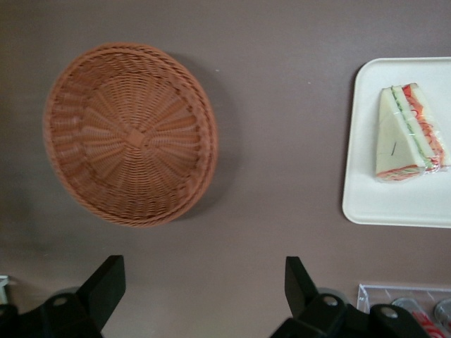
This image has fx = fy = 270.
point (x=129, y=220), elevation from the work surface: 6cm
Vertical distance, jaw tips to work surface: 32cm
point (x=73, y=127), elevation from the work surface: 2cm
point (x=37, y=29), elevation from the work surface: 0cm
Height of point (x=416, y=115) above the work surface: 5cm
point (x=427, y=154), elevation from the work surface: 10cm
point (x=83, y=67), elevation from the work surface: 5cm
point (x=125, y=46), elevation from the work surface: 6cm
